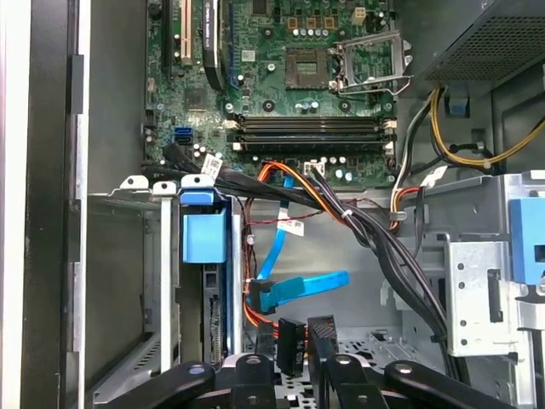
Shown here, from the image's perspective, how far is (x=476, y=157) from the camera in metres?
0.341

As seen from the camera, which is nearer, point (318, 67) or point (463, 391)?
point (463, 391)

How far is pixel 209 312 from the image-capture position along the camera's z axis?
0.187 metres

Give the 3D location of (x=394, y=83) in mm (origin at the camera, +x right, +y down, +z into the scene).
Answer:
(117, -118, 317)

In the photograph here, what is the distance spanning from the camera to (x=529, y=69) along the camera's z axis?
0.954 feet

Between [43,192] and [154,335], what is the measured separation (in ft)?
0.588

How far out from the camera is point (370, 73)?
13.05 inches

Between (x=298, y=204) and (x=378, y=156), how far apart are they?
0.333 feet

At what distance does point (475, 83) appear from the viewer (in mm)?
315

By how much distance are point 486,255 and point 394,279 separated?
5.9 centimetres

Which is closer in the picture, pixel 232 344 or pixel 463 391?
pixel 463 391

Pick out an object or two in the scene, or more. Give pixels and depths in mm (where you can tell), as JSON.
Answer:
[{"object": "disk", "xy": [205, 239], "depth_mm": 184}, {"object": "blue data cable", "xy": [299, 285]}, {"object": "motherboard", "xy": [289, 85], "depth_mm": 332}]

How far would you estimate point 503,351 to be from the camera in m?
0.180

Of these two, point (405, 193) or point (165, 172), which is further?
point (405, 193)

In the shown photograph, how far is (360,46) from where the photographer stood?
1.086 feet

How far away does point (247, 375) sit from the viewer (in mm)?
101

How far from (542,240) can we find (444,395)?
0.420 feet

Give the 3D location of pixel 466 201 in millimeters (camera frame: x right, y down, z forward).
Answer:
(129, -5, 221)
